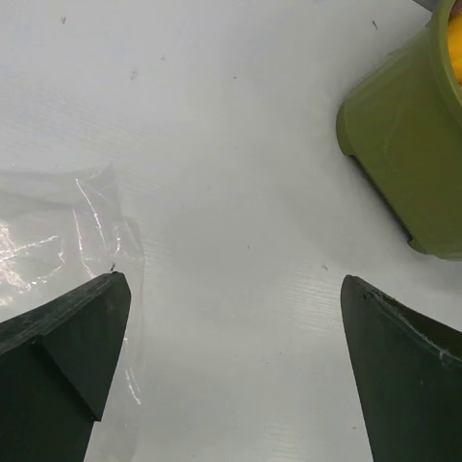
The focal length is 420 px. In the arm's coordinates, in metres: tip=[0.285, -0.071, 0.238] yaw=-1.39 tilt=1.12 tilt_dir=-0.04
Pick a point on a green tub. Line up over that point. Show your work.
Green tub: pixel (412, 132)
Going straight down, the gripper lands at: (130, 299)
Gap right in the picture ≈ 0.225 m
Gap up in the picture ≈ 0.152 m
Picture right, in the arm's axes = (cos(yaw), sin(yaw)) = (cos(-1.39), sin(-1.39)) = (0.180, -0.984)
Picture up, in the arm's axes = (-sin(yaw), cos(yaw)) = (0.984, 0.180)
Move = gap right * picture right + gap up * picture up = 0.225 * (0.180, -0.984) + 0.152 * (0.984, 0.180) = (0.190, -0.194) m
Target = tip + move = (0.285, -0.071) + (0.190, -0.194) = (0.475, -0.265) m
Length of the move = sqrt(0.190^2 + (-0.194)^2) = 0.272 m
Lined up before moving (within 0.02 m)? 0.272 >= 0.02, so no
